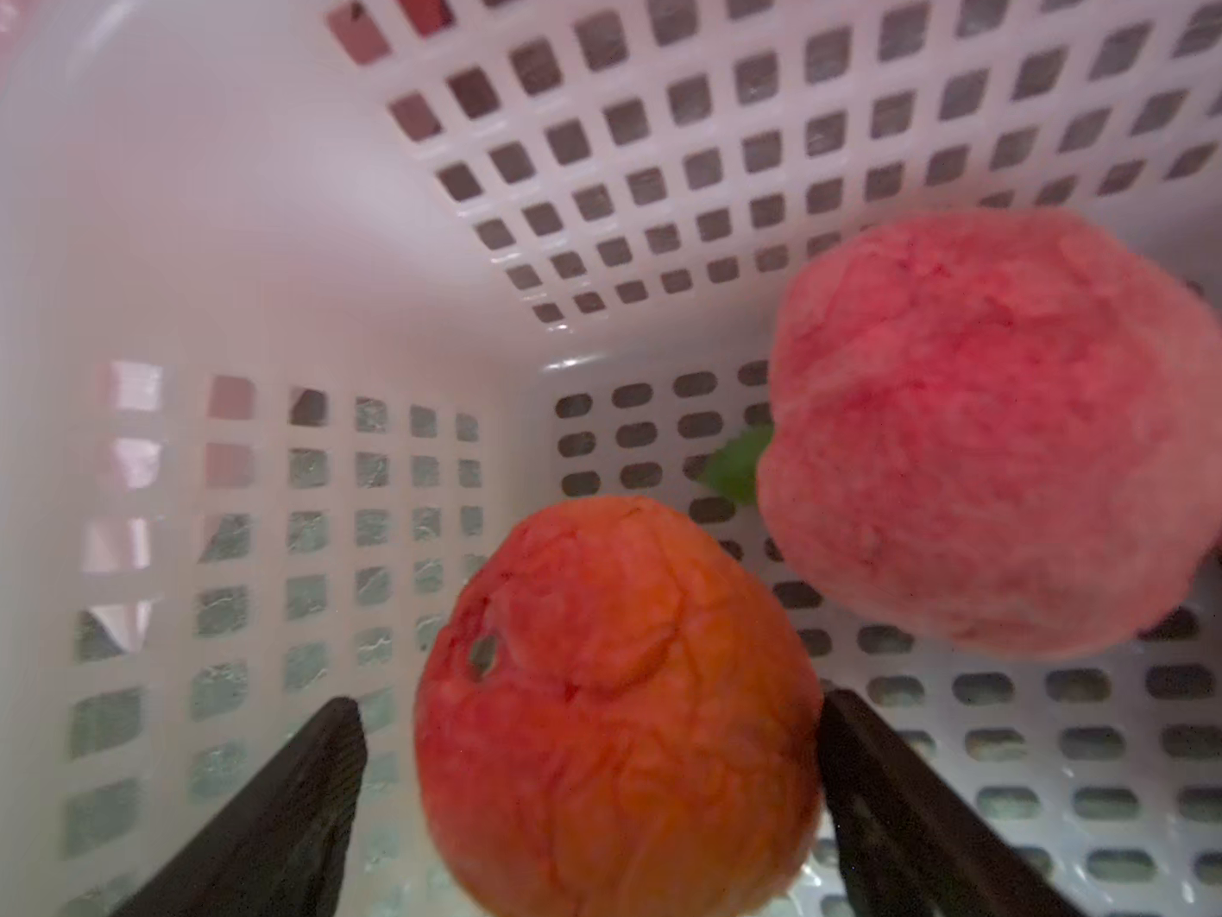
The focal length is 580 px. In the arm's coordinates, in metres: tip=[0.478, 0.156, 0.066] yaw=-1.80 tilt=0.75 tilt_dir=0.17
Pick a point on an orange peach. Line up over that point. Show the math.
Orange peach: at (615, 711)
Spot straight below the gripper: (585, 733)
Gap right in the image ≈ 0.009 m
Gap up in the image ≈ 0.007 m
Image right, in the arm's axes = (cos(yaw), sin(yaw)) = (cos(-1.80), sin(-1.80)) = (-0.227, -0.974)
Image up, in the arm's axes = (-sin(yaw), cos(yaw)) = (0.974, -0.227)
Move = gap right × image right + gap up × image up = 0.009 × (-0.227, -0.974) + 0.007 × (0.974, -0.227) = (0.005, -0.010) m
Target = tip + move = (0.478, 0.156) + (0.005, -0.010) = (0.483, 0.146) m
Distance to move = √(0.005² + (-0.010)²) = 0.011 m
Lined up before moving (within 0.02 m)? 0.011 < 0.02, so yes
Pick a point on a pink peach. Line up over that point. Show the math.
Pink peach: at (999, 431)
Spot straight below the gripper: (585, 733)
Gap right in the image ≈ 0.058 m
Gap up in the image ≈ 0.041 m
Image right, in the arm's axes = (cos(yaw), sin(yaw)) = (cos(-1.80), sin(-1.80)) = (-0.227, -0.974)
Image up, in the arm's axes = (-sin(yaw), cos(yaw)) = (0.974, -0.227)
Move = gap right × image right + gap up × image up = 0.058 × (-0.227, -0.974) + 0.041 × (0.974, -0.227) = (0.027, -0.066) m
Target = tip + move = (0.478, 0.156) + (0.027, -0.066) = (0.505, 0.090) m
Distance to move = √(0.027² + (-0.066)²) = 0.071 m
Lined up before moving (within 0.02 m)? 0.071 ≥ 0.02, so no
